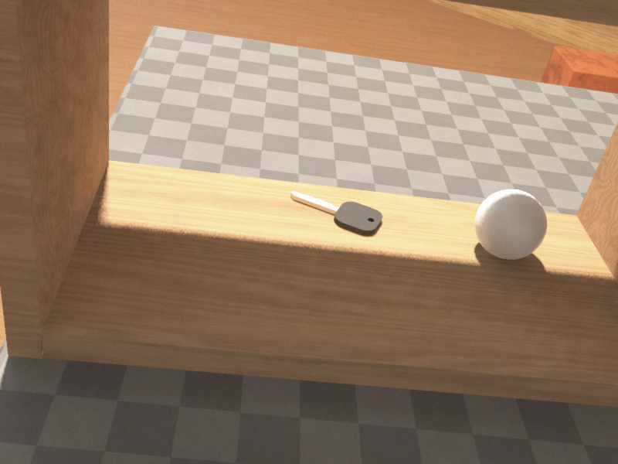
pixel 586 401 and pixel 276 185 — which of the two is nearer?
pixel 586 401

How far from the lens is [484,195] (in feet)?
1.69

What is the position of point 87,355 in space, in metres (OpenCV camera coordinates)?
(-0.101, 0.056, 0.327)

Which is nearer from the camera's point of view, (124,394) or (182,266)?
(124,394)

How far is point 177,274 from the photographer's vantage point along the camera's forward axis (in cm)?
36.7

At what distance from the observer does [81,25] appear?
33.1cm

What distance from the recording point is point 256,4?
3.22 m

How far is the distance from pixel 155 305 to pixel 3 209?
9.1 cm

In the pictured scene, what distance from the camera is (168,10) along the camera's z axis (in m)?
2.98

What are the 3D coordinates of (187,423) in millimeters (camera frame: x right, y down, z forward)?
(-53, 83, 310)

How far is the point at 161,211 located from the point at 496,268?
0.20 m

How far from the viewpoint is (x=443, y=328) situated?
365 mm

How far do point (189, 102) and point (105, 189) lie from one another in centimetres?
16.5

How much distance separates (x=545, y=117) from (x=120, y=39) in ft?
7.49

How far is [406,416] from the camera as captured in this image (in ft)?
1.09

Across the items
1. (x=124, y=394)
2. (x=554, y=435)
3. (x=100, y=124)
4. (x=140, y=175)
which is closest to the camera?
(x=124, y=394)

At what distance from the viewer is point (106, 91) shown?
1.356 ft

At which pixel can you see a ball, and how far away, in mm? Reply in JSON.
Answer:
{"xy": [511, 224], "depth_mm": 399}
